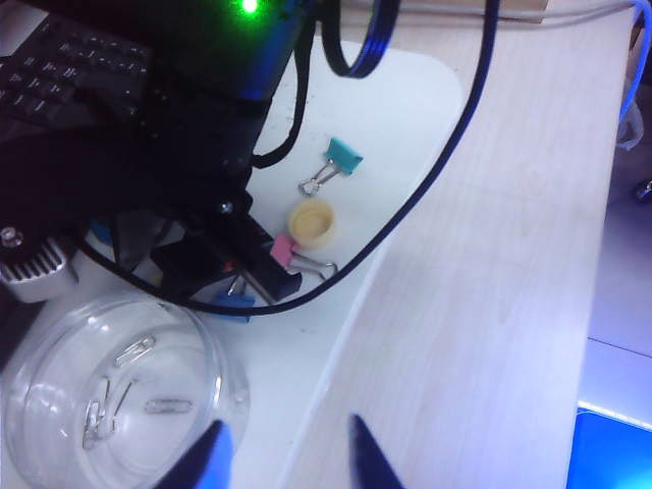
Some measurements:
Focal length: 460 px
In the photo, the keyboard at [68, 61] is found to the left of the gripper.
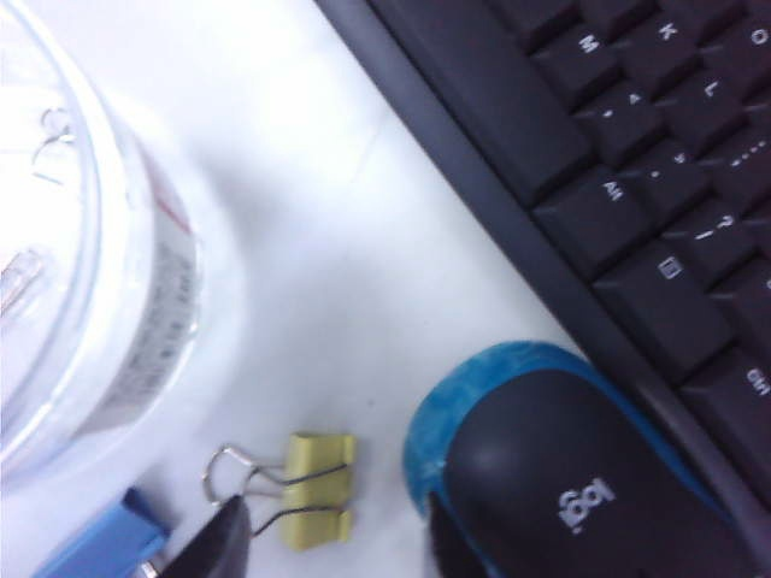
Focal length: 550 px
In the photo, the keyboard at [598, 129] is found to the right of the gripper.
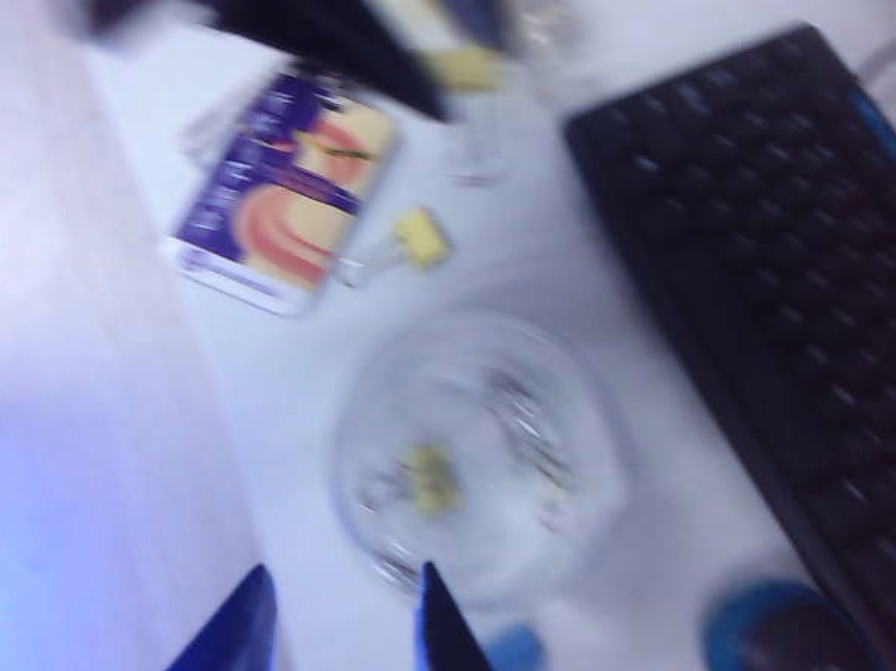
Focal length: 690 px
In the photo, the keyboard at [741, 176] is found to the right of the gripper.
